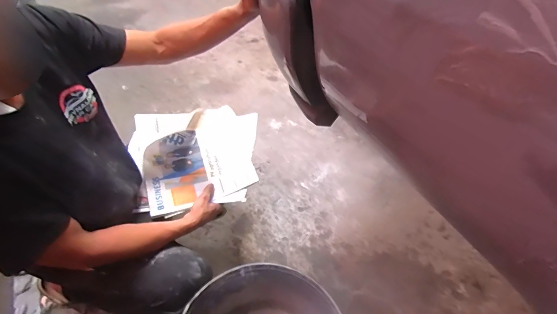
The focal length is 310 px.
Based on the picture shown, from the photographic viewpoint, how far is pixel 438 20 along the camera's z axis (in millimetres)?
263

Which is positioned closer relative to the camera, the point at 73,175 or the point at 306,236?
the point at 73,175

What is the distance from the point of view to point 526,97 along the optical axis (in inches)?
9.08

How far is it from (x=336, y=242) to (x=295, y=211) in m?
0.186

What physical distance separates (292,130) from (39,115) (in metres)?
1.050

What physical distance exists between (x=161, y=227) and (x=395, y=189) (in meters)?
0.830

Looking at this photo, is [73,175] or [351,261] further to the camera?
[351,261]

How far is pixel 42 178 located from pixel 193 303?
0.336 meters

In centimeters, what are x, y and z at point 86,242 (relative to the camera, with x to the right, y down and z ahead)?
(-35.6, 15.8, 56.7)

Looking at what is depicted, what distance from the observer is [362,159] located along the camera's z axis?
1.247 m

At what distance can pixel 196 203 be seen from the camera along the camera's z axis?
0.761 meters

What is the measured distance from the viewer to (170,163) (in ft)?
2.765

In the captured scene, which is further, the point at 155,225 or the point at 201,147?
the point at 201,147

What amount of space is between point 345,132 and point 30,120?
109.0 cm

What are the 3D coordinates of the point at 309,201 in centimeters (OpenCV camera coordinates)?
(11.4, 16.6, 113.7)

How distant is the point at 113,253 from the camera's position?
60.7 cm

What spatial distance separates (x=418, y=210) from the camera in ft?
3.466

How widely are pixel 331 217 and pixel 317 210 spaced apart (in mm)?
55

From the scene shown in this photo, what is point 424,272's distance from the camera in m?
0.902

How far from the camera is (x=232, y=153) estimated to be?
0.883 m

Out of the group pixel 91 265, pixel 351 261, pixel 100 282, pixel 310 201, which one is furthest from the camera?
pixel 310 201

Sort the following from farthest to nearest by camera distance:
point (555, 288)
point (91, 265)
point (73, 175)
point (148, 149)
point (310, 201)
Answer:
point (310, 201), point (148, 149), point (91, 265), point (73, 175), point (555, 288)

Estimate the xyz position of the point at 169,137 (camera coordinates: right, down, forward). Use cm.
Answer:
(-30.4, -5.4, 85.7)
